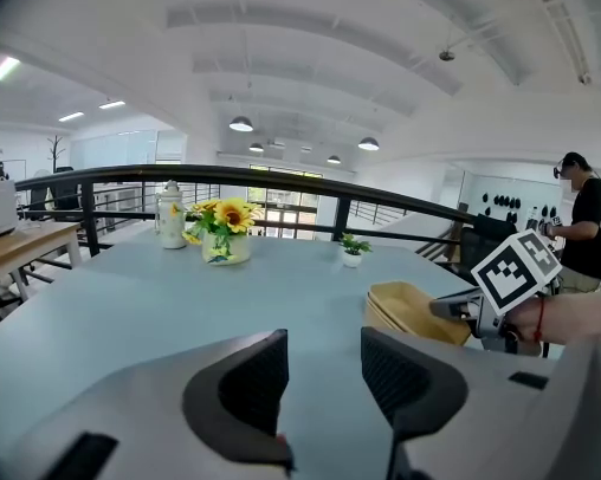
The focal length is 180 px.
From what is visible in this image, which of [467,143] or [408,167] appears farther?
[408,167]

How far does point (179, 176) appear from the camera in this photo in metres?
0.699

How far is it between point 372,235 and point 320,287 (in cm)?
66.6

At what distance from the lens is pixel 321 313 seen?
30.6 cm

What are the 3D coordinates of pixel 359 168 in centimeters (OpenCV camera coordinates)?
(213.5, -270.0, 617.9)

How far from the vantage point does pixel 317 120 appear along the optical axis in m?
4.706

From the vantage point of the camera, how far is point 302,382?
178 millimetres

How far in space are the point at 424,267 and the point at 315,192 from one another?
1.861 ft

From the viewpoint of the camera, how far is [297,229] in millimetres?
876

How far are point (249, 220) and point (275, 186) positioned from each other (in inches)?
15.68

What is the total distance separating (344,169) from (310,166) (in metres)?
1.309

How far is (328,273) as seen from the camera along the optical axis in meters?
0.465

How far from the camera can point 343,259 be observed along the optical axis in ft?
1.724

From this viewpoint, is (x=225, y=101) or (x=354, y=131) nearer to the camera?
(x=225, y=101)

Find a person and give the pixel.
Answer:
(580, 226)

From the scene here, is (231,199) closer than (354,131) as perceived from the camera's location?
Yes

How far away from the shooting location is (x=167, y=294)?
298 mm

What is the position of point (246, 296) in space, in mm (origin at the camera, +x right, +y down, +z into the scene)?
(-105, 108, 335)
